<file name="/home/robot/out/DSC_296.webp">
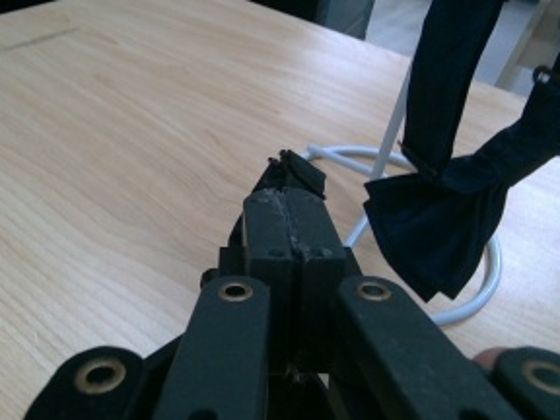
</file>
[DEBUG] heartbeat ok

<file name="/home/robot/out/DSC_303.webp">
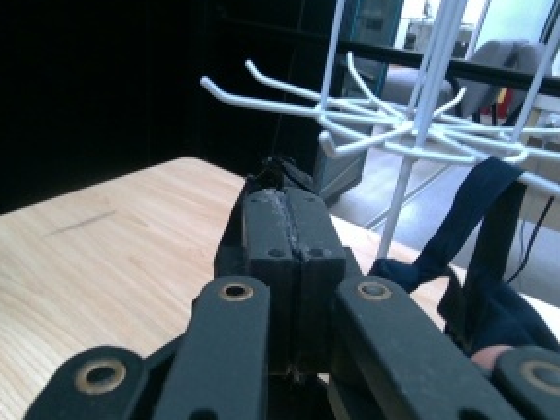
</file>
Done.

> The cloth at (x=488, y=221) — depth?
approximately 17.0 centimetres
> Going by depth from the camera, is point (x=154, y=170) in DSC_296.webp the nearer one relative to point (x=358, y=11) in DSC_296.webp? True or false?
true
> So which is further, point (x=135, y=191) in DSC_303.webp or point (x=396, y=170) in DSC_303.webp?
point (x=396, y=170) in DSC_303.webp
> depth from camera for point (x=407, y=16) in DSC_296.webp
approximately 253.4 centimetres
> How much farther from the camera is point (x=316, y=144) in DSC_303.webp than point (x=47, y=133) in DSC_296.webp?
131.9 centimetres
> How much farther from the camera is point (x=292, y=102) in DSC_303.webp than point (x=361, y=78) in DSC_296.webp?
100.6 centimetres
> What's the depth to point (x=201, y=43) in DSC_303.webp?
approximately 135.7 centimetres
